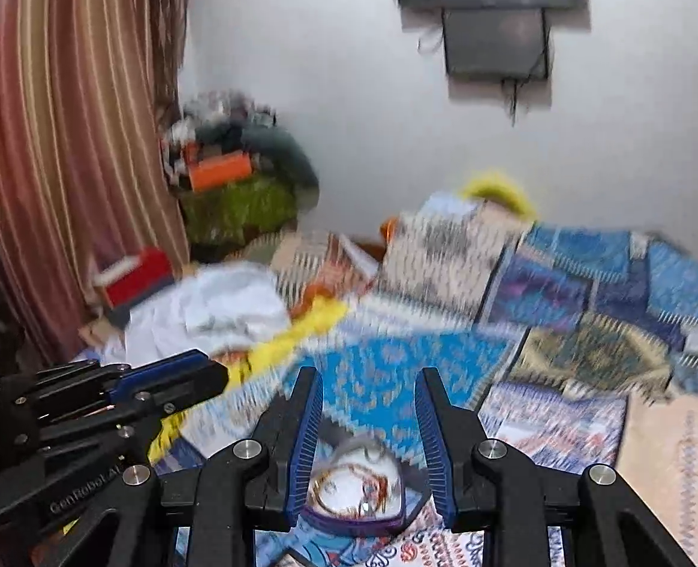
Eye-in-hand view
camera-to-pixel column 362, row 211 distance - 1.8 m
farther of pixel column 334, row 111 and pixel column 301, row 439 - pixel column 334, row 111
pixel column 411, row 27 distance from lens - 1.2 m
